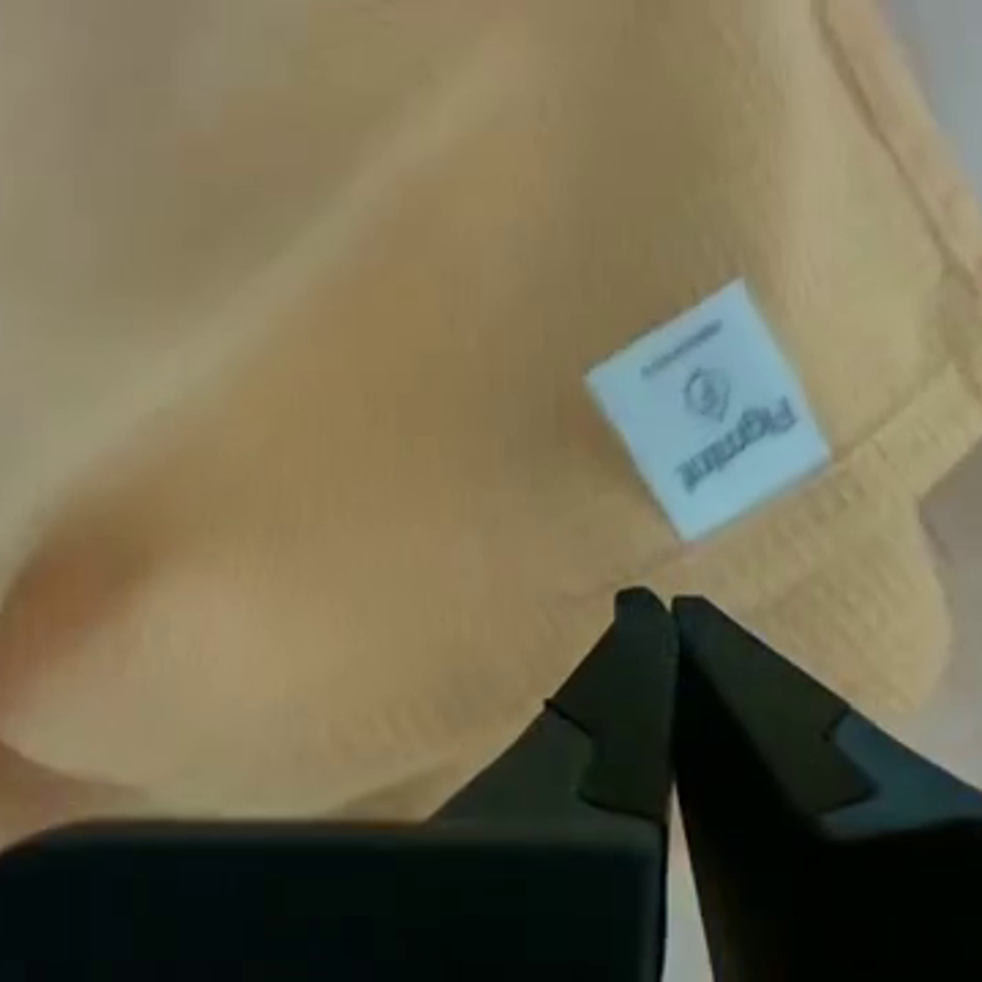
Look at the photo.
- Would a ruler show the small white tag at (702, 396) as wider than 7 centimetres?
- no
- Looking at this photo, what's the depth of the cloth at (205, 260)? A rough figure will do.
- 15 centimetres
